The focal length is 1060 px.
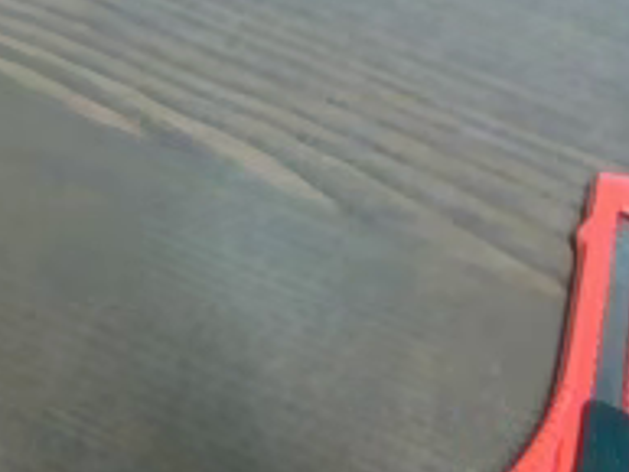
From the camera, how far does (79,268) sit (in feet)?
1.024

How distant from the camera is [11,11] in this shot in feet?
1.316

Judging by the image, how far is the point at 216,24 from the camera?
423 millimetres

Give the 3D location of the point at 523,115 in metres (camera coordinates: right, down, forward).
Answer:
(0.078, -0.046, 0.429)

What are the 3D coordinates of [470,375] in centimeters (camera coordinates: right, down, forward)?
(4.4, 4.1, 31.9)

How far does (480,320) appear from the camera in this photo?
0.338 meters

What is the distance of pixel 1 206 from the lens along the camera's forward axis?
32.2 centimetres

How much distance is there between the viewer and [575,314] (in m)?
0.342

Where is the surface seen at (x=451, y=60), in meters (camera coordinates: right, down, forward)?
(0.052, -0.071, 0.444)

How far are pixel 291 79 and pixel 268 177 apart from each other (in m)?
0.062

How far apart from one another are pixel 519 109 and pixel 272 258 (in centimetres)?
14.5

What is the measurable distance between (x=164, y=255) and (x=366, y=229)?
0.071m

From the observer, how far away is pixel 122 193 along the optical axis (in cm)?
34.0

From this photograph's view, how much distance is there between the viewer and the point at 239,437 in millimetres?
282

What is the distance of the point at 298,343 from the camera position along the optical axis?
0.312 metres
